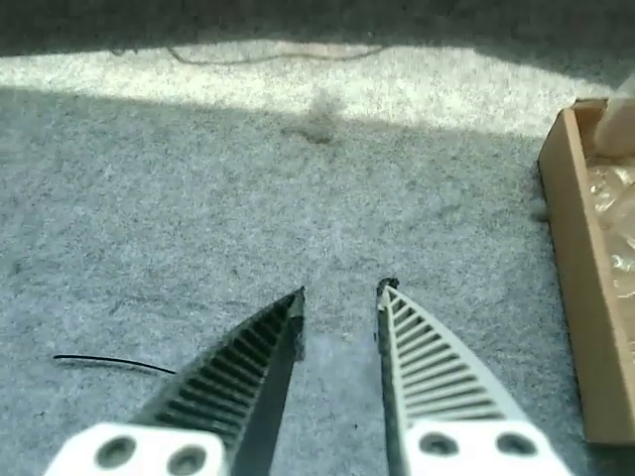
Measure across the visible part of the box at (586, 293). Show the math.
Actual size ≈ 16.0 cm
Edges: (586, 98), (586, 437)
Size in pixels = 437 − 98 = 339 px
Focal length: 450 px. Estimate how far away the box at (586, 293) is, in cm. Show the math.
Depth = focal length × actual size ÷ size in pixels = 450 × 16.0 ÷ 339 = 21.2 cm
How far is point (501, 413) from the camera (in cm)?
8.3
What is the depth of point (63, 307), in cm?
24.7
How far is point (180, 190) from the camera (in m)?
0.27
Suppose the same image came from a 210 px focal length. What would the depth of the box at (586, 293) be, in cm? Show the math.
Depth = focal length × actual size ÷ size in pixels = 210 × 16.0 ÷ 339 = 9.9 cm
